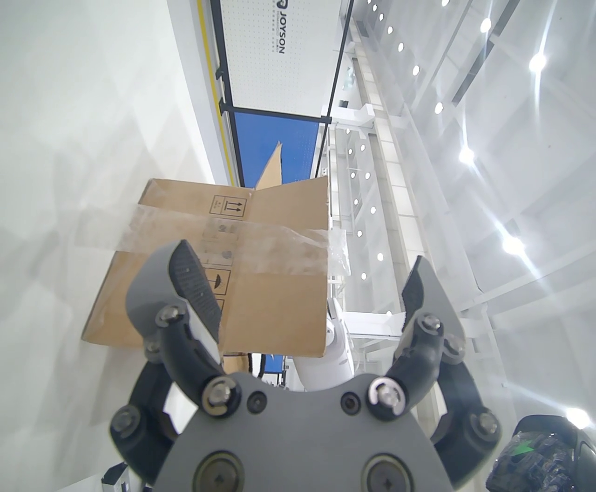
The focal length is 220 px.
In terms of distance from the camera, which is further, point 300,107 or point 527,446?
point 300,107

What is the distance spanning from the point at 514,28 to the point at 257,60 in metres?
5.366

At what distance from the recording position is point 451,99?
5226mm

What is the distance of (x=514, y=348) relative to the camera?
395.9 cm

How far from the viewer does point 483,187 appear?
4.767 metres

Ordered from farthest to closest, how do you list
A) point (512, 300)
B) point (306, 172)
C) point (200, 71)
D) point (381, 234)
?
1. point (381, 234)
2. point (512, 300)
3. point (306, 172)
4. point (200, 71)

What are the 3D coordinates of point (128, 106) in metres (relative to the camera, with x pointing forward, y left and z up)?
(0.271, 0.226, 0.180)

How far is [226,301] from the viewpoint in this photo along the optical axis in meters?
0.262

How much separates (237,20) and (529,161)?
520.9cm

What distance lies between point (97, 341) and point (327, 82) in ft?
8.148

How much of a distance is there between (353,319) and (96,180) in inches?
238.97

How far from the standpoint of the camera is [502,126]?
4.230 m

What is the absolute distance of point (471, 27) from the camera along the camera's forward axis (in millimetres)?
4344

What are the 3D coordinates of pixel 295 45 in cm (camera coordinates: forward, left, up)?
(181.0, 7.3, 169.8)

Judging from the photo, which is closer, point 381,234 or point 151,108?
point 151,108

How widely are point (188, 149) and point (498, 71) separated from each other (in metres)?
6.554

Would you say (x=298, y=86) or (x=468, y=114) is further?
(x=468, y=114)

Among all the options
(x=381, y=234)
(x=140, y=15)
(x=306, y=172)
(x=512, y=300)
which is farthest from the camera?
(x=381, y=234)

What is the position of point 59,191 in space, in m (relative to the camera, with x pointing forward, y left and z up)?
(0.197, 0.234, 0.052)

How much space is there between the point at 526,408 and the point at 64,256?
614.4 cm

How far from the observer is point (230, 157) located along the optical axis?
2.754 meters

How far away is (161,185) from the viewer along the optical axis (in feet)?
1.099

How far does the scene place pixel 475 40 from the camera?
4.331 metres
